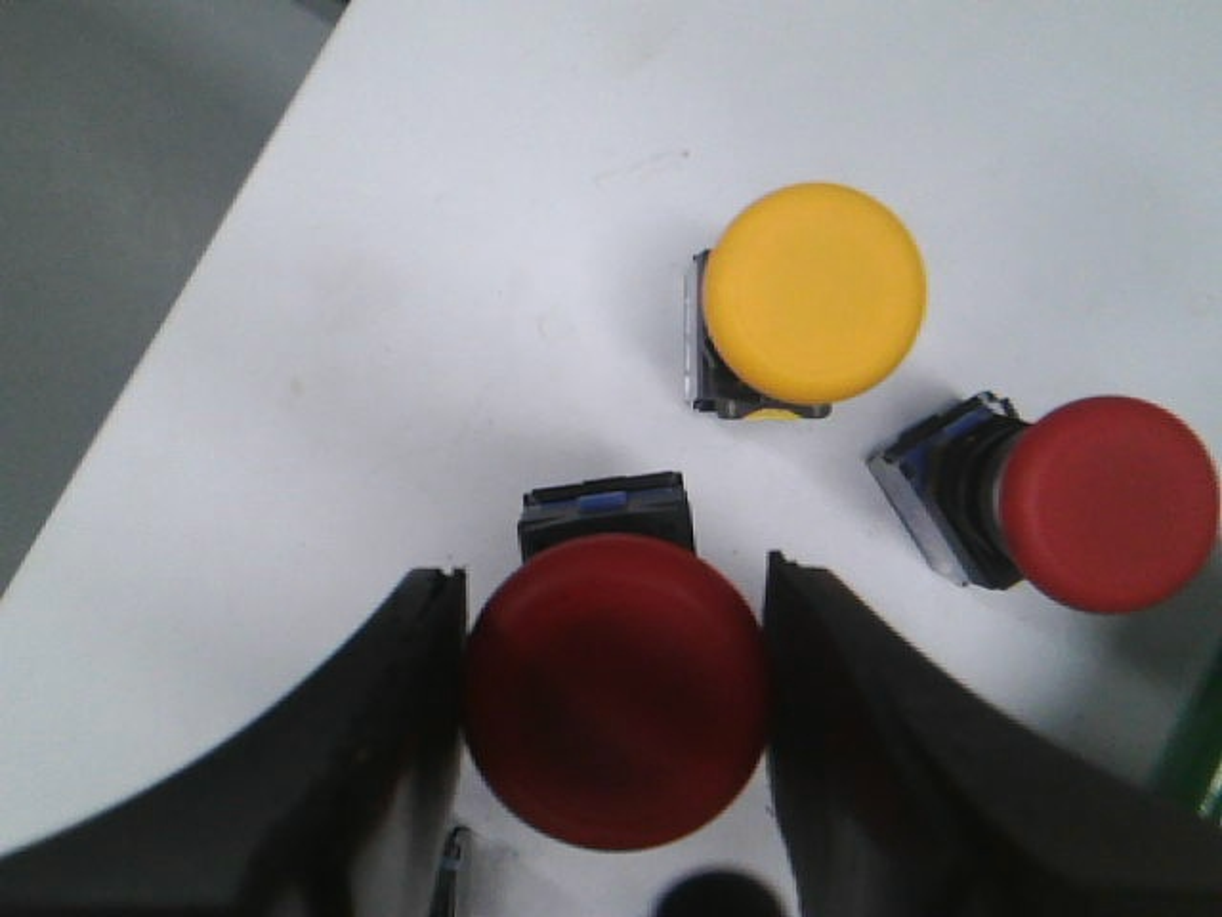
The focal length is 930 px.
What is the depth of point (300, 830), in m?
0.064
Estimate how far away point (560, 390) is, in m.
0.232
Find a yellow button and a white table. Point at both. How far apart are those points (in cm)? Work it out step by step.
Yellow button: pixel (812, 291), depth ≈ 15.9 cm
White table: pixel (384, 287), depth ≈ 23.1 cm
Gap across the image ≈ 9.1 cm
Depth gap = 23.1 - 15.9 = 7.2 cm
Straight-line distance = sqrt(gap across the image^2 + depth gap^2) = sqrt(9.1^2 + 7.2^2) = 11.6 cm
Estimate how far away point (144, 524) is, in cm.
22.7
